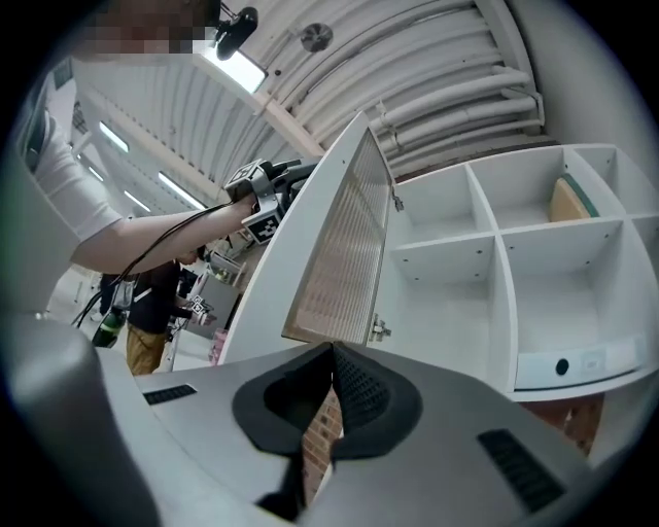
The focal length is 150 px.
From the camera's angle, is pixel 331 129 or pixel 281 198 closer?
pixel 281 198

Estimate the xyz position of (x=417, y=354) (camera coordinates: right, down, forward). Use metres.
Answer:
(0.280, 0.297, 0.423)

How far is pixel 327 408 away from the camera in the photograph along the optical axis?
58.4 cm

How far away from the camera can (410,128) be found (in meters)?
0.792

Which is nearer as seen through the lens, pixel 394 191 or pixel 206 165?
pixel 394 191

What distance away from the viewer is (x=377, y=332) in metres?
0.342

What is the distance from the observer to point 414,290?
0.543 metres

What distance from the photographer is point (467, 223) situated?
1.708 feet

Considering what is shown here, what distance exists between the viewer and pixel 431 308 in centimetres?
47.6

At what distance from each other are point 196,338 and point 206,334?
36.1 centimetres

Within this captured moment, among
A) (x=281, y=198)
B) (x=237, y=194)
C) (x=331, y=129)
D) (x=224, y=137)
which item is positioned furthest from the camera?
(x=224, y=137)

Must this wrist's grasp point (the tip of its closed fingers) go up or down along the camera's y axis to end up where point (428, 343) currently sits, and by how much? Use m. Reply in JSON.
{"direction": "down", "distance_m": 0.208}

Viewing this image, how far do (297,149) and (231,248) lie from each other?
299.6 centimetres

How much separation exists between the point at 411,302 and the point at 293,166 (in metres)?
0.558

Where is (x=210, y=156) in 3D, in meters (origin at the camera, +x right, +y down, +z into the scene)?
(-1.913, -1.688, 1.813)

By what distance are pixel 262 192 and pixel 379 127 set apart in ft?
3.604

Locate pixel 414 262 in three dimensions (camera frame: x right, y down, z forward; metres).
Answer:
(0.259, 0.000, 0.450)

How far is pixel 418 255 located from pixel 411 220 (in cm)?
35.5

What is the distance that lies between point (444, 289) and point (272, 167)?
2.022ft

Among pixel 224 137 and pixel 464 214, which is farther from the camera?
pixel 224 137

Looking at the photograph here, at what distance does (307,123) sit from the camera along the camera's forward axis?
1238 millimetres

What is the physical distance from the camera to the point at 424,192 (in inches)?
21.59

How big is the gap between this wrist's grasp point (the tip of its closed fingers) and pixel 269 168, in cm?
27.6

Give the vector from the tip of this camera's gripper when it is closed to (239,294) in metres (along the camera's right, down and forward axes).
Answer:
(-1.480, 0.465, 2.182)

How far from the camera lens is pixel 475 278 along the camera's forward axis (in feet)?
1.308

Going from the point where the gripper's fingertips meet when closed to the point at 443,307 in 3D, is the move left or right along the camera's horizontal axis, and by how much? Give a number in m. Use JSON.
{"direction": "right", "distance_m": 0.388}

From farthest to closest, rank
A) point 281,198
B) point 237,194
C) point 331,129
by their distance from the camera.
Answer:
point 331,129
point 237,194
point 281,198
